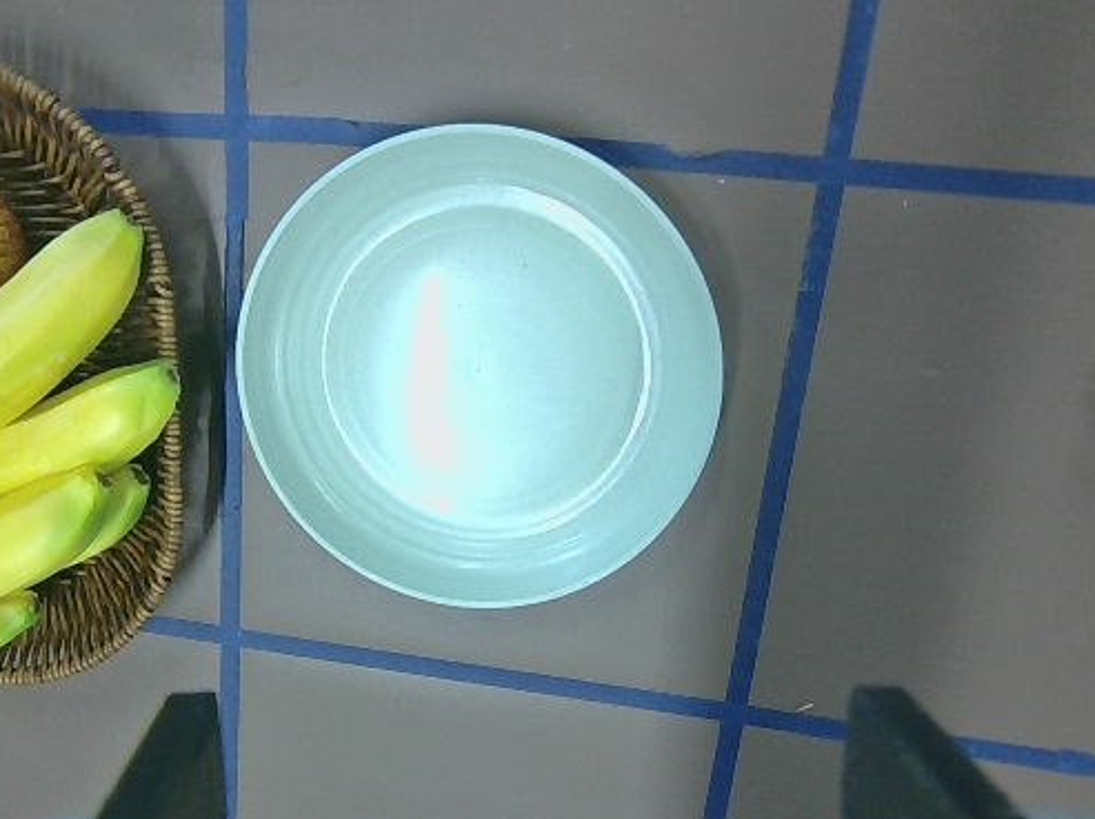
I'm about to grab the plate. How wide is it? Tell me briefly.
In reality, the plate is 19.5 cm wide.

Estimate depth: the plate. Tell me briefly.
From where the picture was taken, the plate is about 43.1 cm away.

